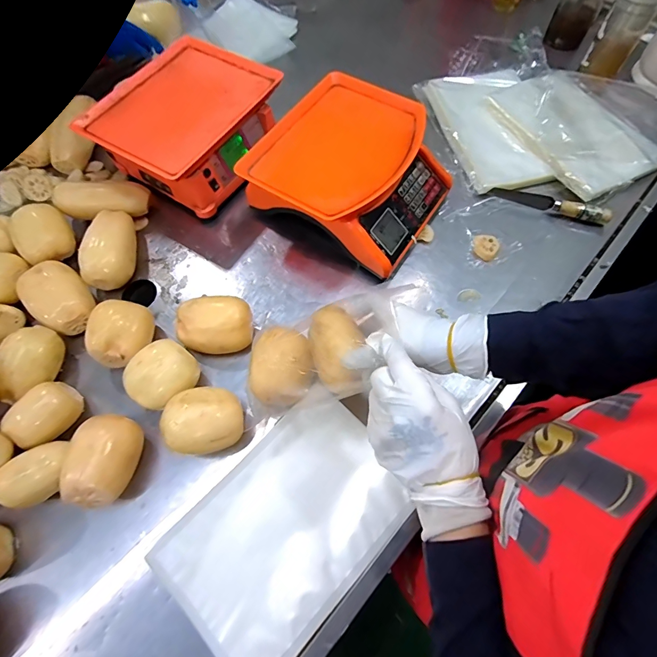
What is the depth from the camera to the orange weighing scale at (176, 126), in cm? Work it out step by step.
Opposite edges: (94, 102), (239, 187)
Physical span parallel to the image plane ~ 31.0 cm
Span in pixels = sqrt((239 - 94)**2 + (187 - 102)**2) = 168 px
Focal length ~ 370 px
Depth = focal length * physical span / span in pixels = 370 * 31.0 / 168 = 68.3 cm
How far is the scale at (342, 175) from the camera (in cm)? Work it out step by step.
Opposite edges: (276, 123), (435, 214)
Physical span parallel to the image plane ~ 31.5 cm
Span in pixels = sqrt((435 - 276)**2 + (214 - 123)**2) = 183 px
Depth = focal length * physical span / span in pixels = 370 * 31.5 / 183 = 63.7 cm
